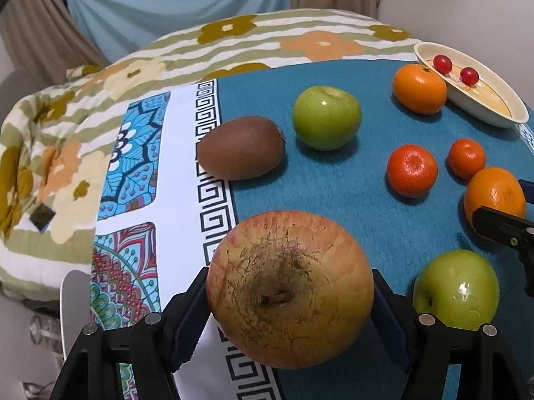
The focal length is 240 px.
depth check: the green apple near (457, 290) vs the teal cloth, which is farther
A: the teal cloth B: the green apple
A: the teal cloth
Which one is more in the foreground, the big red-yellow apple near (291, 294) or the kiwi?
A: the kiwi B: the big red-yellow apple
B: the big red-yellow apple
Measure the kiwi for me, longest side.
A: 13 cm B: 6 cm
B: 6 cm
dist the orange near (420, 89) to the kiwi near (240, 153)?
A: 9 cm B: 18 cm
B: 18 cm
